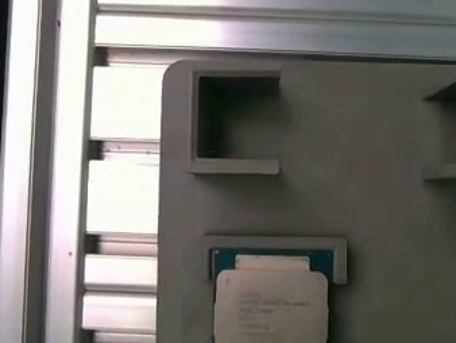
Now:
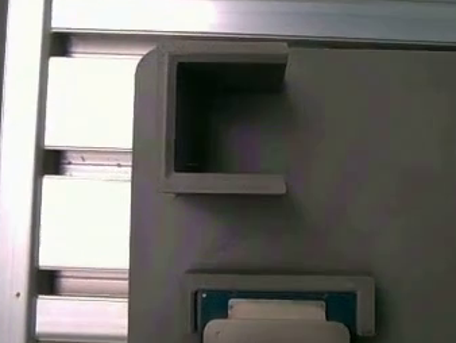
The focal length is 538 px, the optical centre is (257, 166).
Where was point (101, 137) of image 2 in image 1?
[134, 130]
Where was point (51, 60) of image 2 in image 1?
[95, 69]
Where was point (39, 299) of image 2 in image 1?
[87, 257]
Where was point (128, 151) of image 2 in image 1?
[157, 142]
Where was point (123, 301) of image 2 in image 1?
[151, 259]
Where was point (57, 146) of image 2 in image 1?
[99, 137]
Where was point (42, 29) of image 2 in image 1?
[87, 44]
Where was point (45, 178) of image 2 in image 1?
[90, 163]
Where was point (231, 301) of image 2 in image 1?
[237, 257]
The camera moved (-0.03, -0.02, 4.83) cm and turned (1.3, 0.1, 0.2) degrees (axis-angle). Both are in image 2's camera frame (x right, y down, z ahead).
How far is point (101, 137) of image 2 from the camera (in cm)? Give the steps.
Match in image 1: (134, 130)
Lens distortion: small
Corrected for the turn = (134, 130) rotated by (-1.3, -0.1, -0.2) degrees = (133, 143)
Disparity in x = 133 - 101 = 32 px
Pixels from centre = 133 - 257 = -124 px
Depth = (focal length × move right - pixels from centre × move ahead) / disparity = (538 × (-0.03) - (-124) × 4.83) / 32 = (-16.14 - (-598.92)) / 32 = 582.78 / 32 = 18.2 cm
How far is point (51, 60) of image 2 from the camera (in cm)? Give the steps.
Match in image 1: (95, 69)
Lens distortion: small
Corrected for the turn = (95, 69) rotated by (-1.3, -0.1, -0.2) degrees = (94, 82)
Disparity in x = 94 - 51 = 43 px
Pixels from centre = 94 - 257 = -163 px
Depth = (focal length × move right - pixels from centre × move ahead) / disparity = (538 × (-0.03) - (-163) × 4.83) / 43 = (-16.14 - (-787.29)) / 43 = 771.15 / 43 = 17.9 cm
